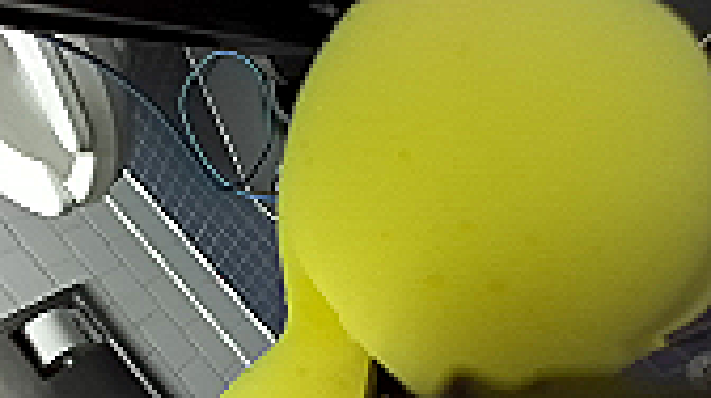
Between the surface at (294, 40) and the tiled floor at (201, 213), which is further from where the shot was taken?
The tiled floor at (201, 213) is the farther one.

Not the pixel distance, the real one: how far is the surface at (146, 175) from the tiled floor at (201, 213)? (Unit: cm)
That's roughly 21.4cm.

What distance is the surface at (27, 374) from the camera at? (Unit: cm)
I'd estimate 74.9cm.

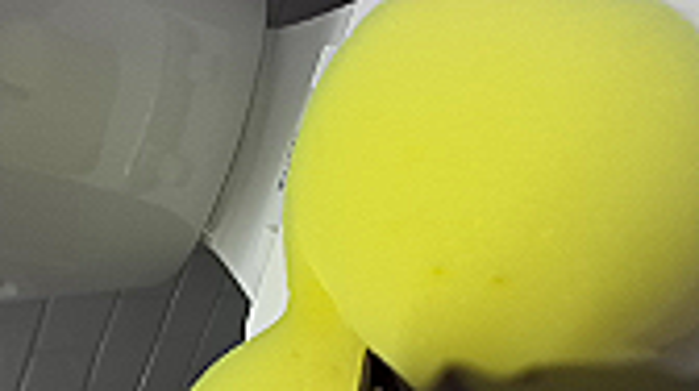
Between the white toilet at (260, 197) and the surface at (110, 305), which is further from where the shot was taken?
The surface at (110, 305) is the farther one.

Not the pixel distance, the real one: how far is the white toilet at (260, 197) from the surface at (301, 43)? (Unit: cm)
That's roughly 14.4cm.

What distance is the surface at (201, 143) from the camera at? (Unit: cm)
I'd estimate 31.6cm.

